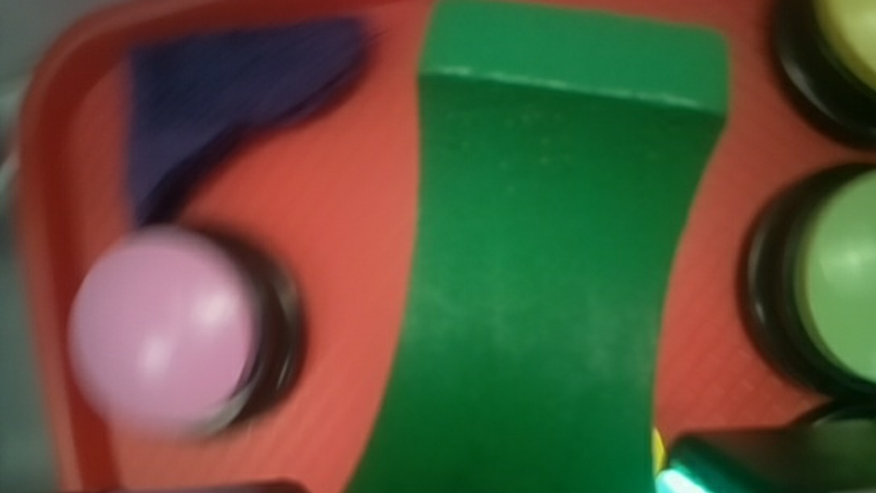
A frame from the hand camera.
Question: How wide do my fingers need to spread to hold the pink button at x=163, y=334?
(1) 15.8 cm
(2) 55.5 cm
(3) 29.6 cm
(4) 8.4 cm
Answer: (4)

Question: Report the depth value at the blue cloth at x=226, y=84.
(1) 9.5 cm
(2) 20.0 cm
Answer: (2)

Question: What is the depth value of the pink button at x=163, y=334?
(1) 18.3 cm
(2) 11.0 cm
Answer: (1)

